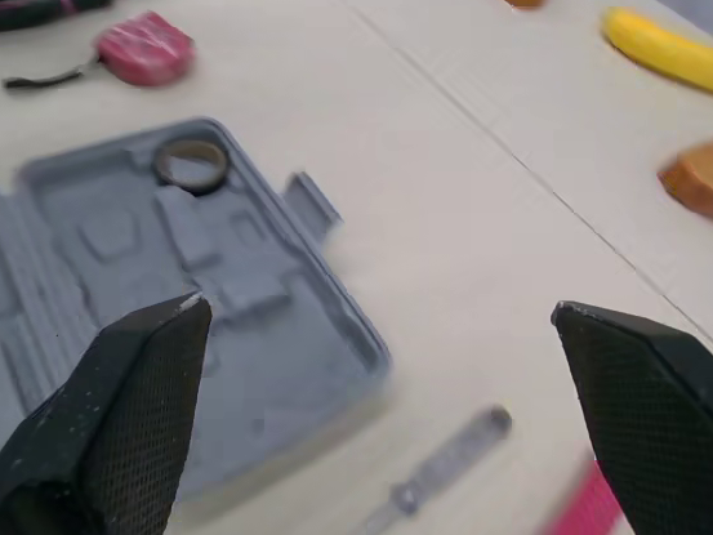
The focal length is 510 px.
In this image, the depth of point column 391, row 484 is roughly 22 centimeters.
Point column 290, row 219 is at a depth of 28 centimeters.
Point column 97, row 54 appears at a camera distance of 35 centimeters.
